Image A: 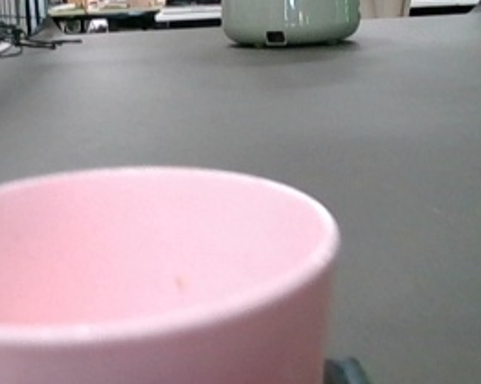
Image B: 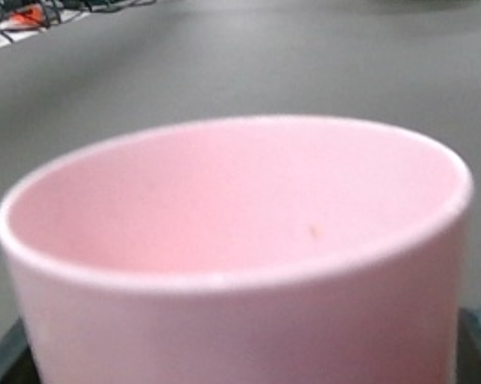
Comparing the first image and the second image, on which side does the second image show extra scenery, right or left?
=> left
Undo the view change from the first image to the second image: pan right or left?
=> right
